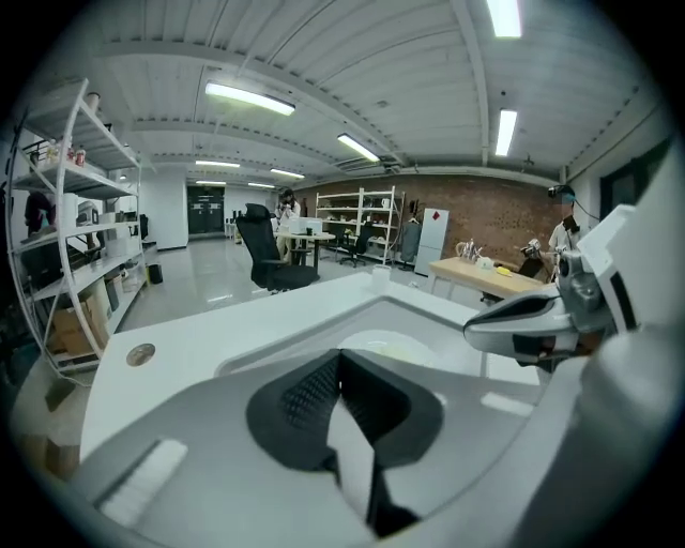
Which object, the point at <346, 160> or the point at <360, 307>, has more distance to the camera?
The point at <346, 160>.
what depth is the point at <384, 276> at
Use cm. No need to be exact.
45 centimetres.
If I'm looking through this camera, how far away is the point at <203, 293> (cm)? No need to be exact.
195 centimetres.
What distance is the point at <275, 326> from the camera at (cm)? No need to be exact.
28 centimetres.
What's the z-distance of the point at <456, 171> from the camera (cm)? No need to be exact.
273 centimetres.
How far does the point at <441, 311> lie from the point of view of this shot (cm)? No need to be exact.
37 centimetres.
Could you work out the distance between the point at <346, 160> and the point at <456, 171> (cm)? No need to be exact.
288 centimetres.
how far away is the point at <275, 326> from the point at <203, 293>
Use cm. No need to be exact.
254 centimetres.
